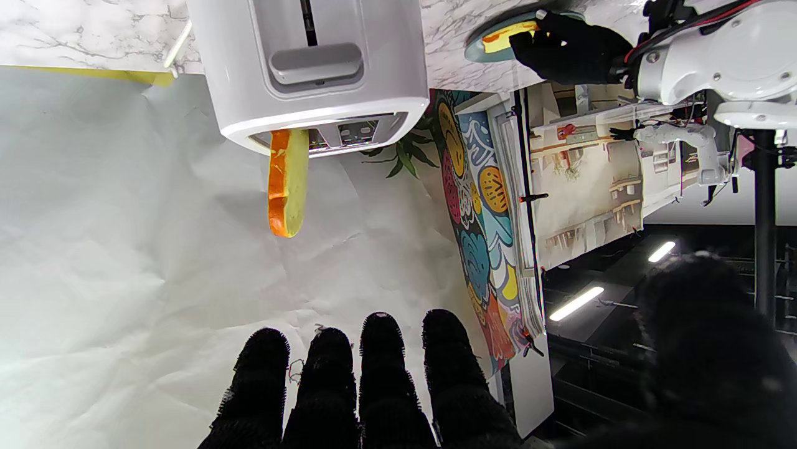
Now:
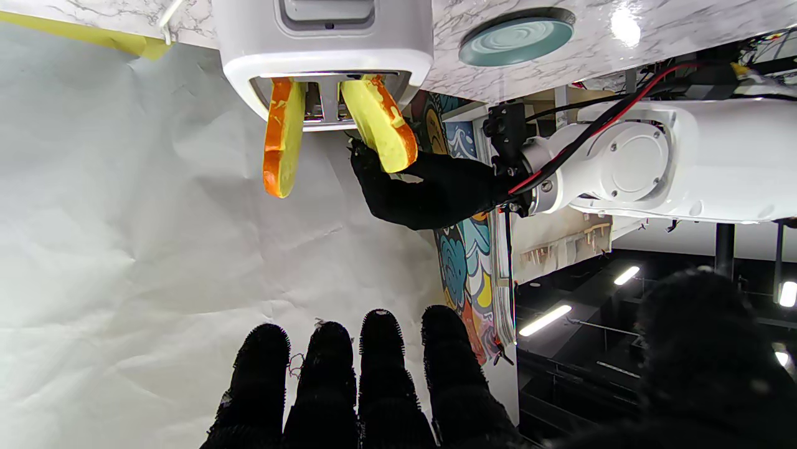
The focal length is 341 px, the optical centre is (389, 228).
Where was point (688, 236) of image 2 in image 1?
[726, 207]
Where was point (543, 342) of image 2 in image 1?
[575, 325]
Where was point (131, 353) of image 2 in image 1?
[169, 370]
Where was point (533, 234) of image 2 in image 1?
[558, 218]
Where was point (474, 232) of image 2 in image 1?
[495, 225]
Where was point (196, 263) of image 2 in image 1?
[222, 279]
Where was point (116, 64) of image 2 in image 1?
[130, 96]
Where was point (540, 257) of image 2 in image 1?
[567, 241]
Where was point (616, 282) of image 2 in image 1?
[650, 259]
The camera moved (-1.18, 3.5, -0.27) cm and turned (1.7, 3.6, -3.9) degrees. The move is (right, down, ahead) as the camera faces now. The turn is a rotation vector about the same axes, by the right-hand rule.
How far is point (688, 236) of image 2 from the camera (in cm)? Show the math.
Match in image 1: (726, 207)
Lens distortion: small
With the camera's turn undone = (726, 207) rotated by (-1.7, -3.6, 3.9) degrees = (686, 239)
Parallax in y = 239 - 236 = 3 px, too small to triangulate
Depth by eye: about 420.1 cm
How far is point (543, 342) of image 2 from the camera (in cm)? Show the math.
Match in image 1: (575, 325)
Lens distortion: small
With the camera's turn undone = (575, 325) rotated by (-1.7, -3.6, 3.9) degrees = (543, 344)
Parallax in y = 344 - 342 = 2 px, too small to triangulate
Depth by eye: about 381.7 cm
